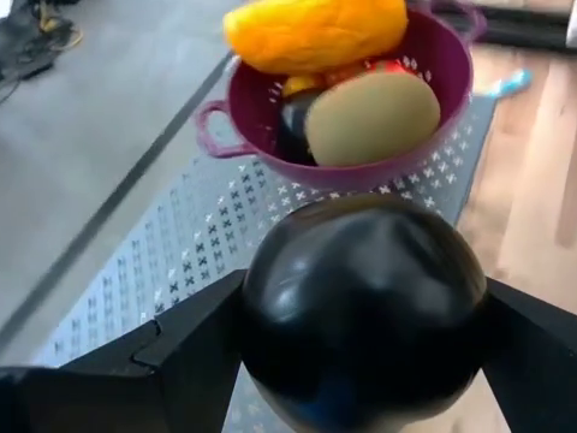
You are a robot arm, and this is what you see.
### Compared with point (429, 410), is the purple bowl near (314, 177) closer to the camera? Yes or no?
No.

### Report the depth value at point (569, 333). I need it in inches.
2.6

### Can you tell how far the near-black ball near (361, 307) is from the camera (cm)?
7.3

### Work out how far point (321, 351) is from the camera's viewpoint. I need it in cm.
7.5

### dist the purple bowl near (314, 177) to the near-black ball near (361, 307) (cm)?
13.9

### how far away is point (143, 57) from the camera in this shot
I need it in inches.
89.0

